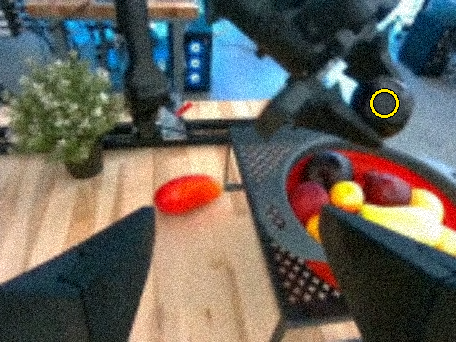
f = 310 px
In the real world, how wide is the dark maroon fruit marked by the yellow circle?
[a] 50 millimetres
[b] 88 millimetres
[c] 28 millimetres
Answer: [a]
